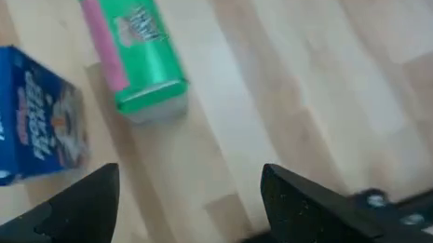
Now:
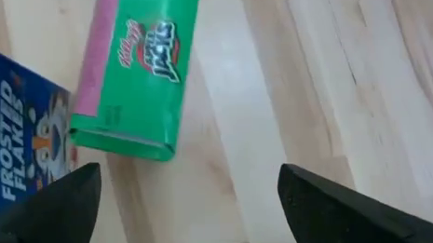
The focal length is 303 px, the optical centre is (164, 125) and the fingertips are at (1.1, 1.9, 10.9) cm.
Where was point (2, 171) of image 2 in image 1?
[32, 137]
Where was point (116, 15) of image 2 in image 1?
[106, 20]
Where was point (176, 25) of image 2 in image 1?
[144, 6]
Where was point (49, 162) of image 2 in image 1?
[65, 137]
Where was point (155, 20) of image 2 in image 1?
[130, 10]
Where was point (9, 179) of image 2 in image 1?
[38, 143]
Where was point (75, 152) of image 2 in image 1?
[85, 135]
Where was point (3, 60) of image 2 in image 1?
[24, 57]
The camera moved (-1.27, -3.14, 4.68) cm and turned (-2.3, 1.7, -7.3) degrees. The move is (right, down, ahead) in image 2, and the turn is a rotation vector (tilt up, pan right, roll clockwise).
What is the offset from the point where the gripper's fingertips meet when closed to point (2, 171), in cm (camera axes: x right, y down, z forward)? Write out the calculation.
Match in image 1: (32, 137)
Lens distortion: small
Corrected for the turn = (32, 137) rotated by (2.3, -1.7, 7.3) degrees = (21, 107)
Shift in y = 107 - 171 = -64 px
Pixels from centre = 107 - 125 = -18 px
Depth = (focal length * move down - pixels from centre * move ahead) / shift = (303 * (-3.14) - (-18) * 4.68) / (-64) = (-951.42 - (-84.24)) / (-64) = -867.18 / (-64) = 13.5 cm
Right of the camera = (x - centre x) * depth / focal length = (2 - 164) * 13.5 / 303 = -7.2 cm
Down from the camera = (y - centre y) * depth / focal length = (171 - 125) * 13.5 / 303 = 2.0 cm
From the fingertips = (right, down, depth) - fingertips = (-7.2, 2.0, 13.5) - (1.1, 1.9, 10.9) = (-8.3, 0.1, 2.6) cm
Between the fingers? no
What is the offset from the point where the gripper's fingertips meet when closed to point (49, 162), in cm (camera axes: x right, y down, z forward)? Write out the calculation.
Match in image 1: (65, 137)
Lens distortion: small
Corrected for the turn = (65, 137) rotated by (2.3, -1.7, 7.3) degrees = (55, 112)
Shift in y = 112 - 162 = -50 px
Pixels from centre = 112 - 125 = -13 px
Depth = (focal length * move down - pixels from centre * move ahead) / shift = (303 * (-3.14) - (-13) * 4.68) / (-50) = (-951.42 - (-60.84)) / (-50) = -890.58 / (-50) = 17.8 cm
Right of the camera = (x - centre x) * depth / focal length = (49 - 164) * 17.8 / 303 = -6.8 cm
Down from the camera = (y - centre y) * depth / focal length = (162 - 125) * 17.8 / 303 = 2.2 cm
From the fingertips = (right, down, depth) - fingertips = (-6.8, 2.2, 17.8) - (1.1, 1.9, 10.9) = (-7.9, 0.3, 6.9) cm
Between the fingers? no
